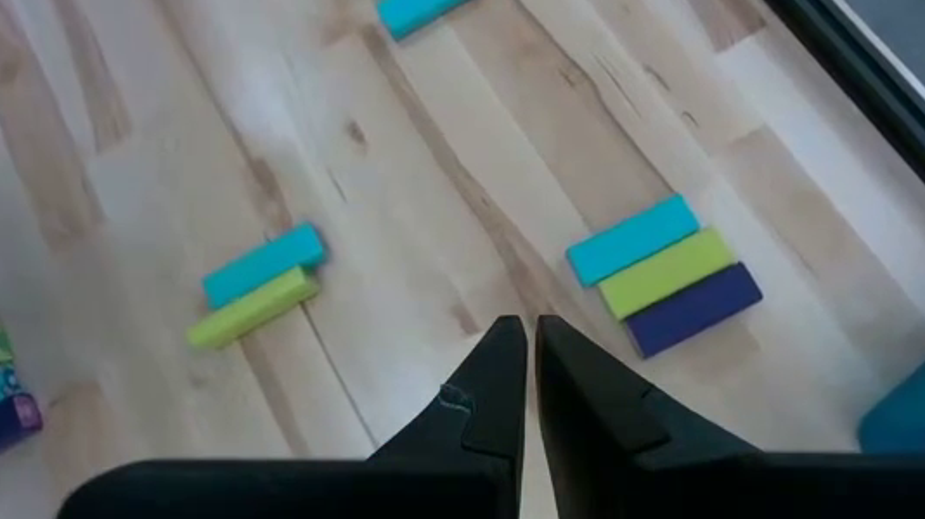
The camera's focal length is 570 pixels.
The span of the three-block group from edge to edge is eight centimetres.
